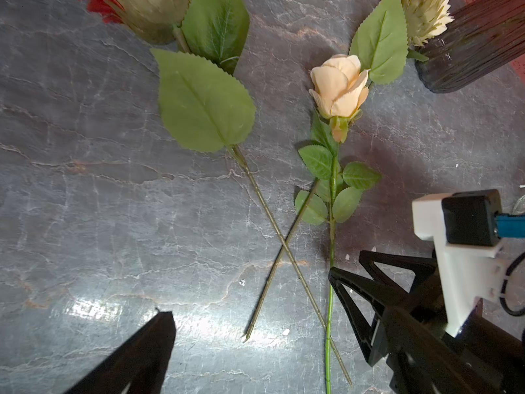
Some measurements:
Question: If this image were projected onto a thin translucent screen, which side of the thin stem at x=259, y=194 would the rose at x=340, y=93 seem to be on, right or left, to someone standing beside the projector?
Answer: Right.

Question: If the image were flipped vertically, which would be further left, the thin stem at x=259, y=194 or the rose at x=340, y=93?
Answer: The thin stem.

